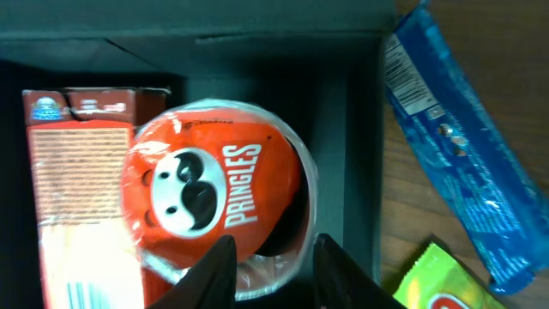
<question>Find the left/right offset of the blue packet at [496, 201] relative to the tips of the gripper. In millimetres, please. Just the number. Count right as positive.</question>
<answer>122</answer>
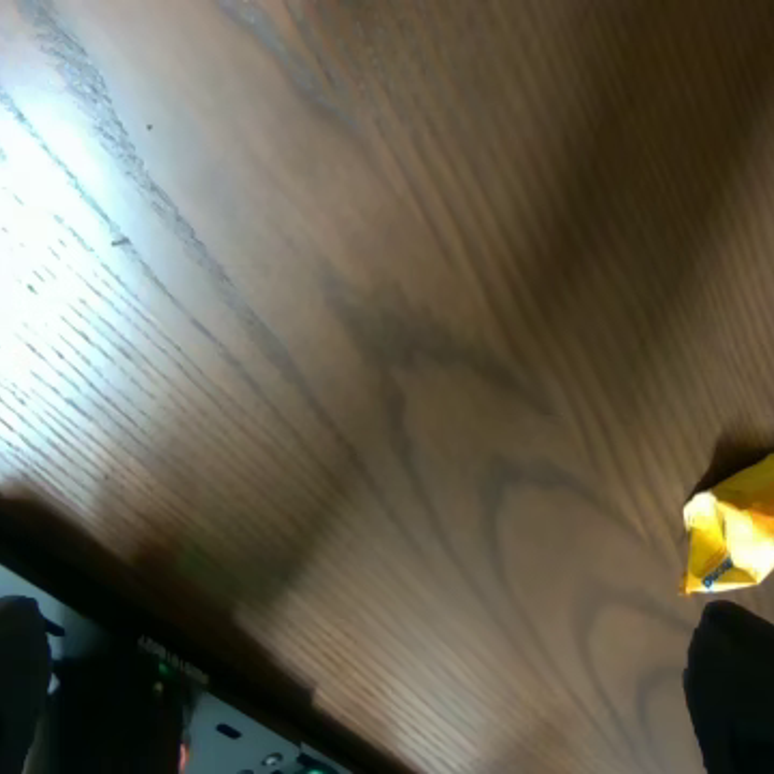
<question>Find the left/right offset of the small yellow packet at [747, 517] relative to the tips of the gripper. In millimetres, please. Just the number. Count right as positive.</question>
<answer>176</answer>
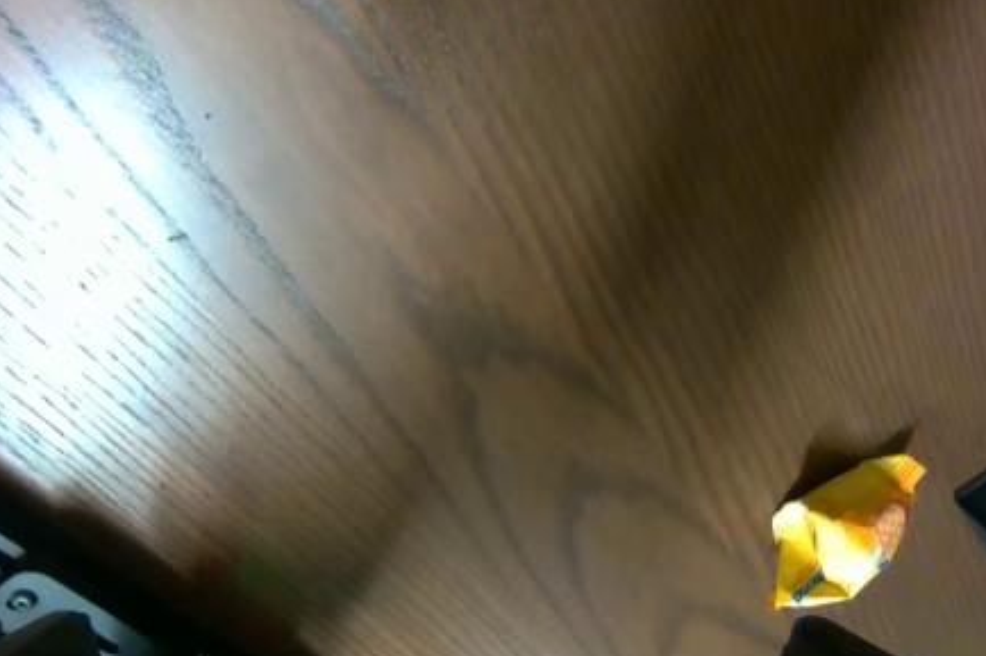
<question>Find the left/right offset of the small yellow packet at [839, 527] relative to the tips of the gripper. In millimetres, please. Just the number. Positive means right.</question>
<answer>181</answer>
